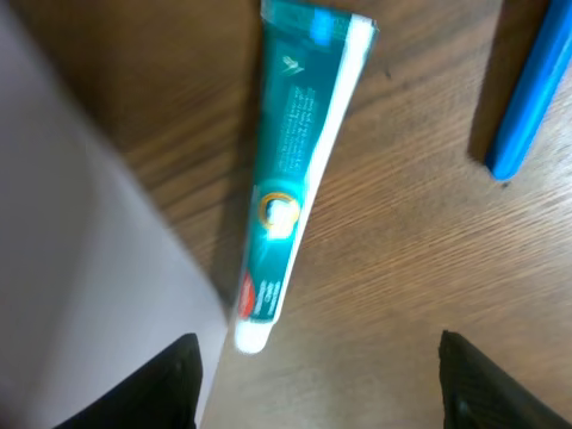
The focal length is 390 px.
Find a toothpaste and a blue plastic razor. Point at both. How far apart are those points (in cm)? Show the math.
Toothpaste: pixel (318, 37), depth ≈ 12.1 cm
Blue plastic razor: pixel (522, 131), depth ≈ 13.7 cm
Offset across the image ≈ 7.7 cm
Depth offset = 13.7 - 12.1 = 1.6 cm
Distance = sqrt(offset across the image^2 + depth offset^2) = sqrt(7.7^2 + 1.6^2) = 7.9 cm
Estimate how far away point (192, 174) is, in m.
0.162
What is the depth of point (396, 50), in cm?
13.4
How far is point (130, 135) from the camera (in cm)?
15.4
